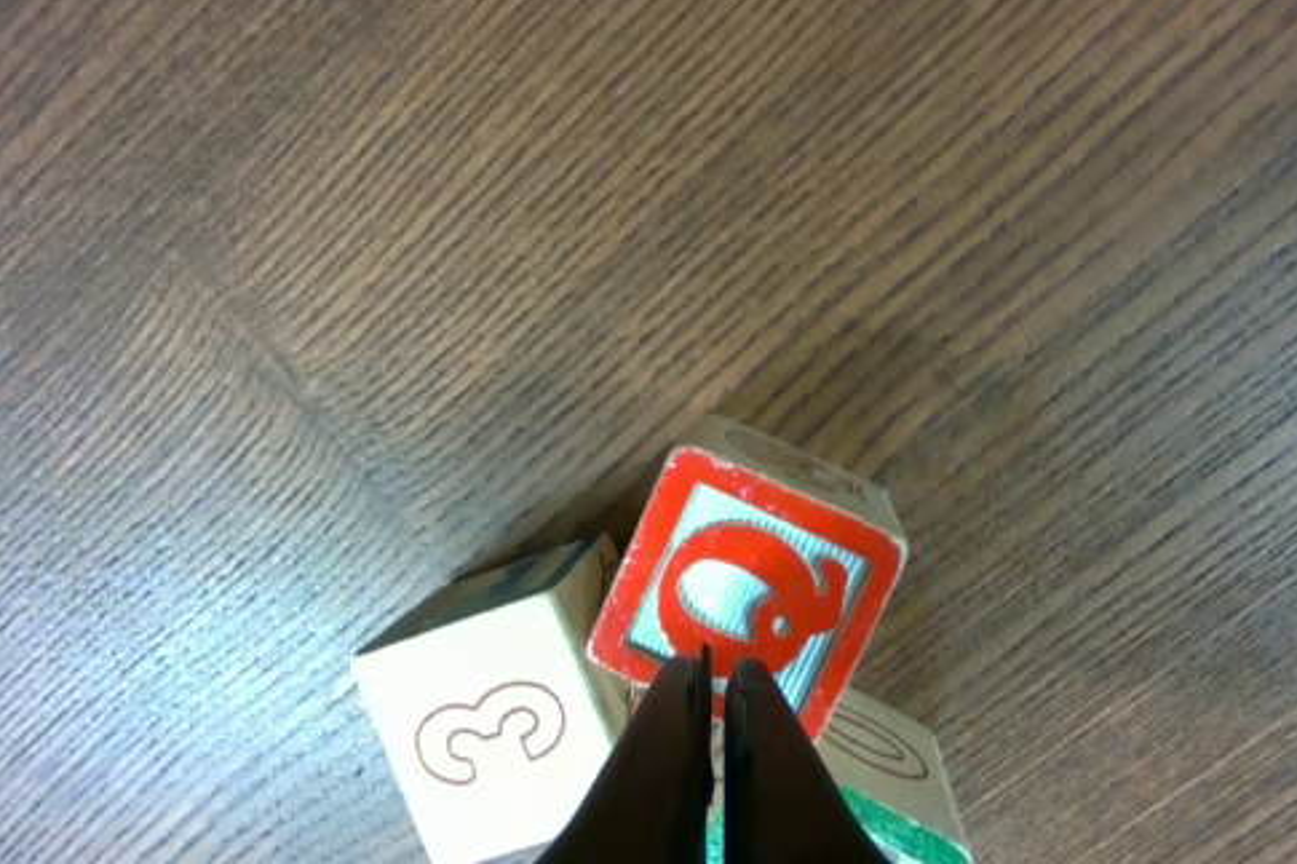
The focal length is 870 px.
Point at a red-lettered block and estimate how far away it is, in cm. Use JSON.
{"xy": [763, 560], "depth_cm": 9.7}
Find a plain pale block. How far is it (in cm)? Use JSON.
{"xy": [496, 707], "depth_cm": 10.6}
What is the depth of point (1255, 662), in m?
0.126
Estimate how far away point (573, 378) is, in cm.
13.2
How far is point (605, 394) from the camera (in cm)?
13.2
